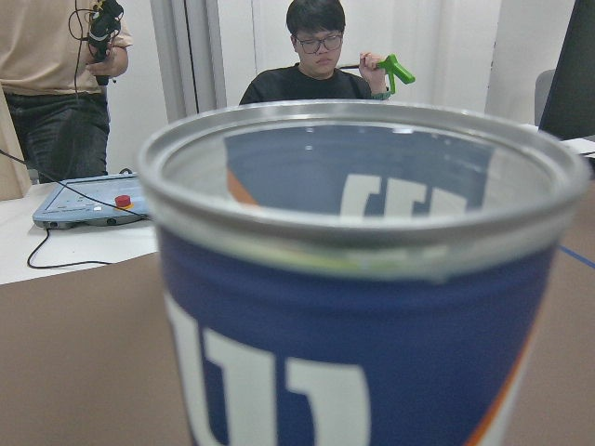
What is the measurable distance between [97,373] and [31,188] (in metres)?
0.87

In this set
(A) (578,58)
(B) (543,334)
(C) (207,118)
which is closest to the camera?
(C) (207,118)

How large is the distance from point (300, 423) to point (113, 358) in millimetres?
292

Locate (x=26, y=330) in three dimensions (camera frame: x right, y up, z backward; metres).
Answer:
(-0.255, -0.099, -0.404)

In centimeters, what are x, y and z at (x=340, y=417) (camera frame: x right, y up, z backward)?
(1.3, -5.7, -12.7)

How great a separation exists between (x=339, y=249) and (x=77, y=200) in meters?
0.90

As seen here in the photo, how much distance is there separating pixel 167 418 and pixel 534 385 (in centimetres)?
27.7

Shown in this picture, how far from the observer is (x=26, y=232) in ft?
2.71

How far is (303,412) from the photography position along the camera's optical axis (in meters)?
0.13

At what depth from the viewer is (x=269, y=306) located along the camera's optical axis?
4.69 inches

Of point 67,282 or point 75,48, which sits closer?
point 67,282

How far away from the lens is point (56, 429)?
0.30 meters

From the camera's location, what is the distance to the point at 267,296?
0.12 metres

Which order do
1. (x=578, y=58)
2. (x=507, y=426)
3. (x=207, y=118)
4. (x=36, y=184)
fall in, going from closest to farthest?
(x=207, y=118) → (x=507, y=426) → (x=578, y=58) → (x=36, y=184)

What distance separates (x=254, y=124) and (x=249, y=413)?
0.430ft

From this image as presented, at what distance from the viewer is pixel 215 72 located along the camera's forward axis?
0.43 meters

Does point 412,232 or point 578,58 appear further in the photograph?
point 578,58

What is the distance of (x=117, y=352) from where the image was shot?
0.37 metres

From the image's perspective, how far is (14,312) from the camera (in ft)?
1.41

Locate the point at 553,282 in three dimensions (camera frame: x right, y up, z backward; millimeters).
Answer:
(270, -60, -455)

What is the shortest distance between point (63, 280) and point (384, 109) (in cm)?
40.0

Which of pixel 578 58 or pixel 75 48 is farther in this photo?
pixel 75 48

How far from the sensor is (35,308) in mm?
434
